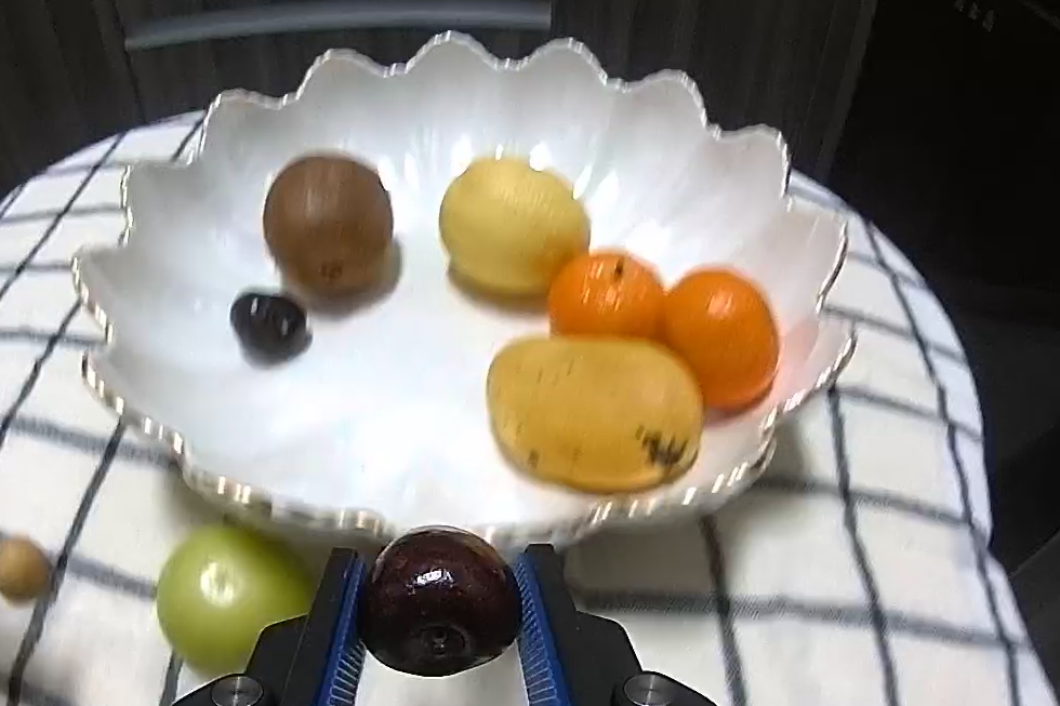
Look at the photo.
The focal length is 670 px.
[request] Measuring how far the lemon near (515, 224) is from the kiwi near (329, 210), with the tape's end hooked on the kiwi, which way does the tape run across the photo: left or right?
[reply] right
[request] Counting objects from the left edge of the photo, would the lemon be counted before the kiwi?
[reply] no
